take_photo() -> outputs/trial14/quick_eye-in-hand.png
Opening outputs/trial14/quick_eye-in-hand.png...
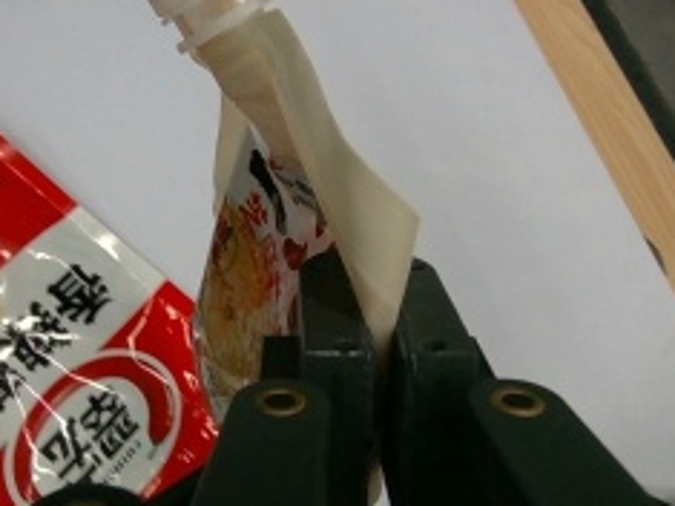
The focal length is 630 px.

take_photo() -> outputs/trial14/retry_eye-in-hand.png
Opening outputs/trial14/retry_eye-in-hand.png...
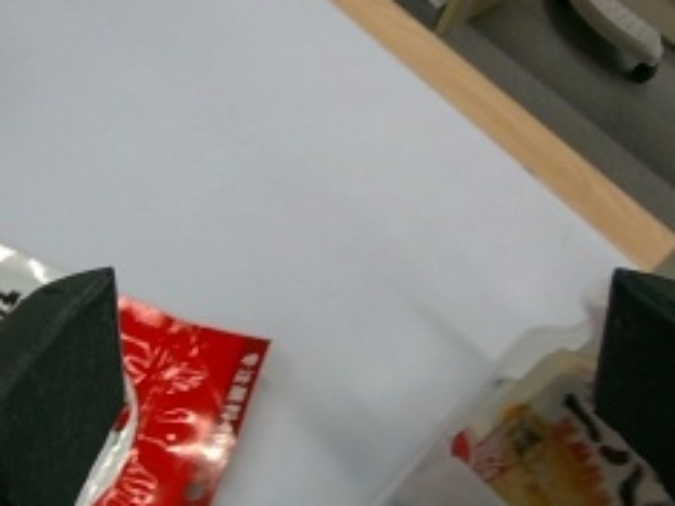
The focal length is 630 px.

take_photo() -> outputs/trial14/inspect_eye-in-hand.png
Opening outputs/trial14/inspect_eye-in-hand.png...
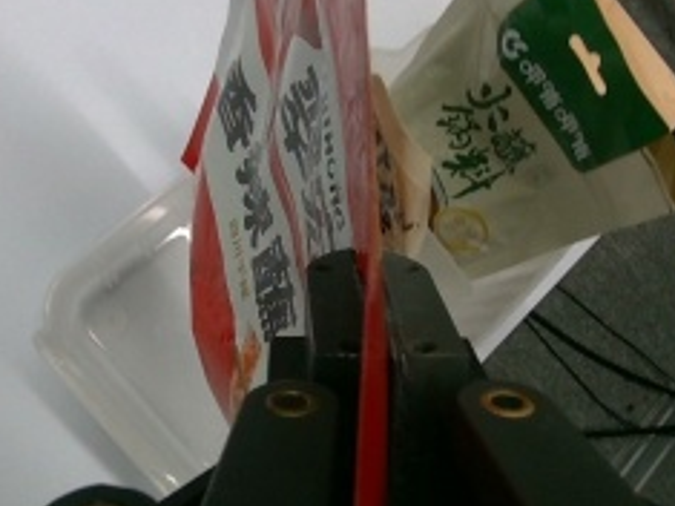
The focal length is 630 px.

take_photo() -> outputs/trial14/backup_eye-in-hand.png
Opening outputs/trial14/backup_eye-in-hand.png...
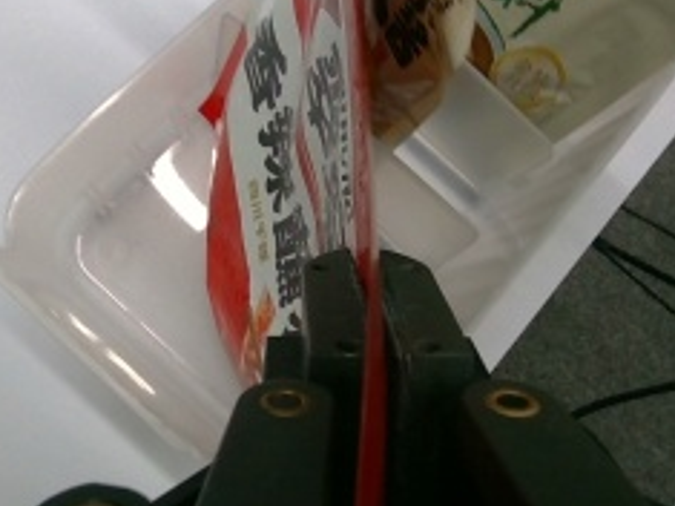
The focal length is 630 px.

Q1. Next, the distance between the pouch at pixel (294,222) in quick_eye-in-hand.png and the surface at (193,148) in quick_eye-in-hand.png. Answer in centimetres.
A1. About 25.2 cm.

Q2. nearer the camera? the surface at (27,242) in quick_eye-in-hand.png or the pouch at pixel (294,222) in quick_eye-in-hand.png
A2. It's the pouch at pixel (294,222) in quick_eye-in-hand.png.

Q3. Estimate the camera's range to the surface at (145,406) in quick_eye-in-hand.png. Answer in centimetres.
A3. Around 29.0 cm.

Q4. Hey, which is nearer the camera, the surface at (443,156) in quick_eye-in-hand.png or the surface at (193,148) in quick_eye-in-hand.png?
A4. Should be the surface at (193,148) in quick_eye-in-hand.png.

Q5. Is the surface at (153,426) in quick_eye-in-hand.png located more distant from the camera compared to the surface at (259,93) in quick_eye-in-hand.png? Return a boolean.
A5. true

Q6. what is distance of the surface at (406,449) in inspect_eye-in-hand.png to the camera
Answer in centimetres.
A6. 7.7 cm from the camera.

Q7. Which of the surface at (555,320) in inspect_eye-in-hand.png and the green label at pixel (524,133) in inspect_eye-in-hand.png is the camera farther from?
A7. The surface at (555,320) in inspect_eye-in-hand.png is farther.

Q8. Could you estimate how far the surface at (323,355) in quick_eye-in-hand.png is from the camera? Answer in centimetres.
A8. Approximately 7.7 cm.

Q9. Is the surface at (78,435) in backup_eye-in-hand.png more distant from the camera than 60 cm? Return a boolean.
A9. false

